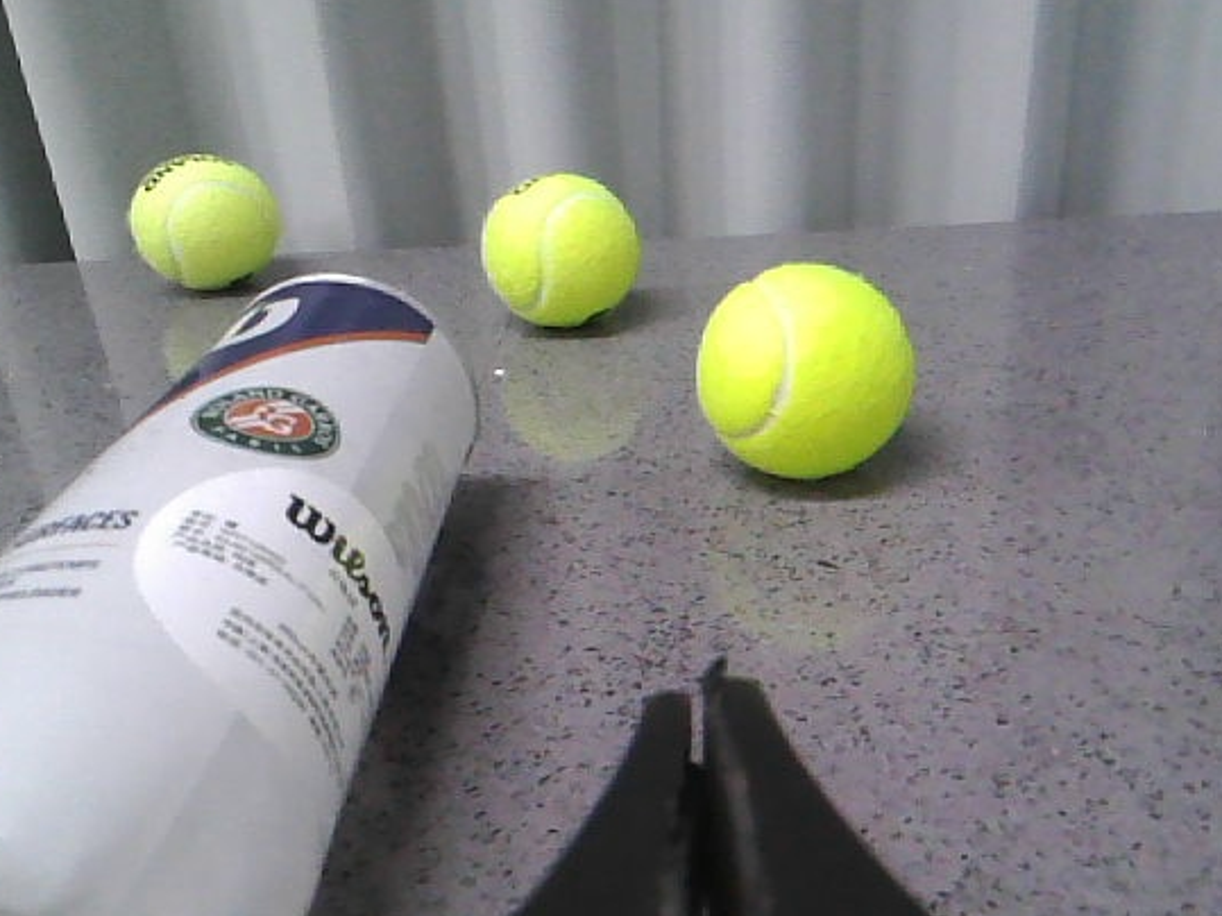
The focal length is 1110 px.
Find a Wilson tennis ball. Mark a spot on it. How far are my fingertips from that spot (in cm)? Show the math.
Where the fingertips would meet: at (712, 770), depth: about 11.7 cm
Wilson tennis ball: at (205, 223), depth: about 53.7 cm
Ahead = object depth - fingertip depth = 53.7 - 11.7 = 42.0 cm
Right of the fingertips: about -23.2 cm
Down from the fingertips: about -14.7 cm
Distance = sqrt(ahead^2 + right^2 + down^2) = sqrt(42.0^2 + (-23.2)^2 + (-14.7)^2) = 50.2 cm
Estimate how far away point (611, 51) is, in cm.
61.3
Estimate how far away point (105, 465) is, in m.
0.216
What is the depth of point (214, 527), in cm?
19.6
